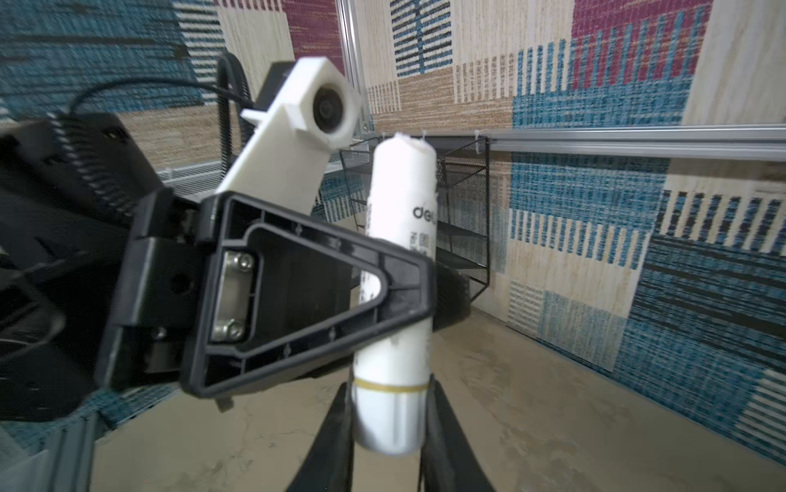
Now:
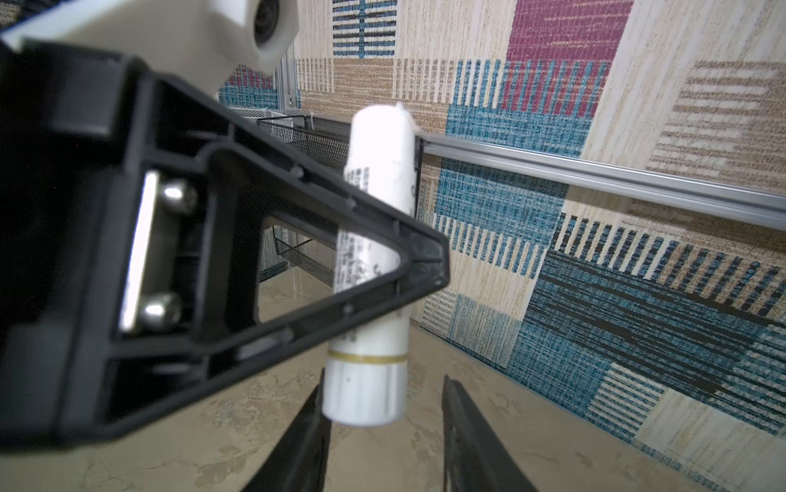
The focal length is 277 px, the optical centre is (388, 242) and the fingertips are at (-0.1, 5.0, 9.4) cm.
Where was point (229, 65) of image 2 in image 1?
[319, 153]
